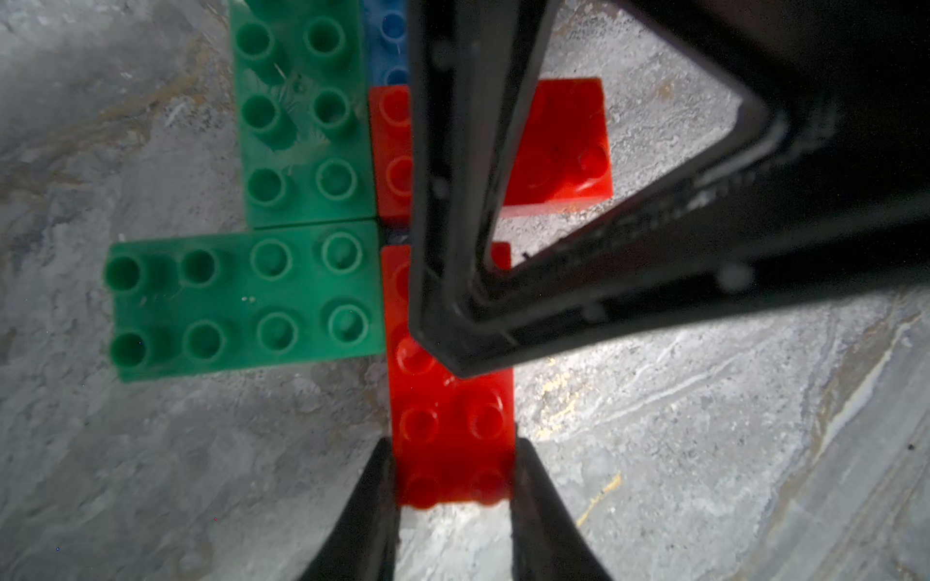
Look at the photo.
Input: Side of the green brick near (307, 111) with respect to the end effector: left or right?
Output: Left
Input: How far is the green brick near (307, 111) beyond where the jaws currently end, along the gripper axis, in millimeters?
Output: About 31 mm
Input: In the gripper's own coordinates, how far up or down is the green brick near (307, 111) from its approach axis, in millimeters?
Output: Up: 85 mm
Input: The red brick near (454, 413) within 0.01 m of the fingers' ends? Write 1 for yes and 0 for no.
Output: 0
